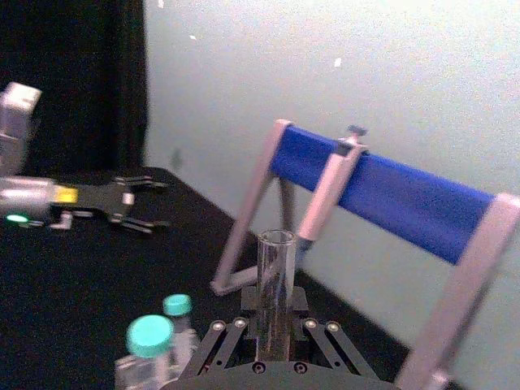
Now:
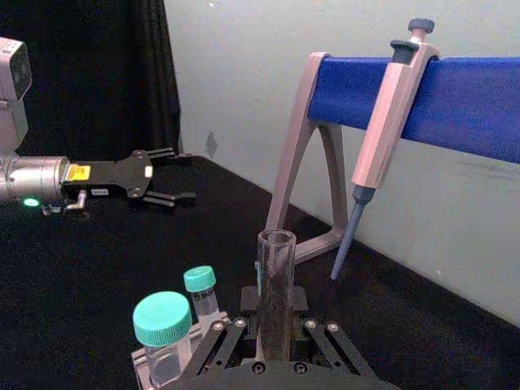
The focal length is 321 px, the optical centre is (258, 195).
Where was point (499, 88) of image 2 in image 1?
[400, 187]
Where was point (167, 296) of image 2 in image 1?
[154, 319]
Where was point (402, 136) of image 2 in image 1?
[339, 203]
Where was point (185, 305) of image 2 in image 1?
[168, 327]
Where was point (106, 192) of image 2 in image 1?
[87, 214]
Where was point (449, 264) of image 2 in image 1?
[366, 295]
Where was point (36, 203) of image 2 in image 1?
[21, 219]
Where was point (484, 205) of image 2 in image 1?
[394, 254]
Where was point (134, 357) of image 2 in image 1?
[120, 363]
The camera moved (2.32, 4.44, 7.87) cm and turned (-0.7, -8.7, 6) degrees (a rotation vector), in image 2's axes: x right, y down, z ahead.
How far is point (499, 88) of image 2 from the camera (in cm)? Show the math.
In image 1: (400, 187)
Lens distortion: small
With the camera's turn undone = (400, 187) rotated by (0.7, 8.7, -6) degrees = (461, 163)
Disparity in y = 163 − 88 = 75 px
Pixels from centre = 163 − 195 = -32 px
Depth = (focal length × move down − pixels from centre × move ahead) ÷ disparity = (321 × 4.44 − (-32) × 7.87) ÷ 75 = (1425.24 − (-251.84)) ÷ 75 = 1677.08 ÷ 75 = 22.4 cm
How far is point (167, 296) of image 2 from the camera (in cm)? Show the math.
In image 1: (154, 319)
Lens distortion: small
With the camera's turn undone = (154, 319) rotated by (0.7, 8.7, -6) degrees = (219, 318)
Disparity in x = 219 − 167 = 52 px
Pixels from centre = 219 − 258 = -39 px
Depth = (focal length × move right − pixels from centre × move ahead) ÷ disparity = (321 × 2.32 − (-39) × 7.87) ÷ 52 = (744.72 − (-306.93)) ÷ 52 = 1051.65 ÷ 52 = 20.2 cm
